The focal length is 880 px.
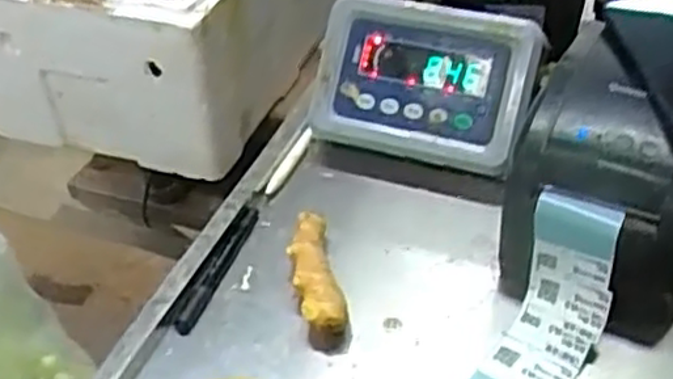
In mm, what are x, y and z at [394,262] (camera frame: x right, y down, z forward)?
(49, 61, 732)

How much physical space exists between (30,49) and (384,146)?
49.8cm

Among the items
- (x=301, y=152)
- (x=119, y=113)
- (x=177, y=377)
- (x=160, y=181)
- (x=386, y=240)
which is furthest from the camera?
(x=160, y=181)

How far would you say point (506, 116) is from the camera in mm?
761

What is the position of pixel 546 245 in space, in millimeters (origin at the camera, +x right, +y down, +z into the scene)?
(157, 42, 654)

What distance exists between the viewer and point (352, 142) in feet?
2.66

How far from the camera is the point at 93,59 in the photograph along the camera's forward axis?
102.6cm

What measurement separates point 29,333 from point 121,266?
0.26 metres

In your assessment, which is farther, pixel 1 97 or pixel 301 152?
pixel 1 97

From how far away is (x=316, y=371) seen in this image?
2.140ft

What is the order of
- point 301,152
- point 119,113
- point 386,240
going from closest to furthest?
1. point 386,240
2. point 301,152
3. point 119,113

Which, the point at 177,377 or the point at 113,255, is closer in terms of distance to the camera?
the point at 177,377

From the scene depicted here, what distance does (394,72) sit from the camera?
2.712ft

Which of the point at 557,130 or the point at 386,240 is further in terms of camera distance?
the point at 386,240

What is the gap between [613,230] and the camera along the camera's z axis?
62.8 cm

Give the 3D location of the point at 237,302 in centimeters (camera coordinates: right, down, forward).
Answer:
(-8.0, 9.1, 70.8)

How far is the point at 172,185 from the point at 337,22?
0.51 metres

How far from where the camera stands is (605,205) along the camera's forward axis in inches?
25.04

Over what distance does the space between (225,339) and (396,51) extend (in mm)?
309

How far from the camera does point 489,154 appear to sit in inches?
30.62

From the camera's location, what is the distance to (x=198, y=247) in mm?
738

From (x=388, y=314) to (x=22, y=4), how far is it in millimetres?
611

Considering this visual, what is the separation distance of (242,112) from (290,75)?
0.396 feet
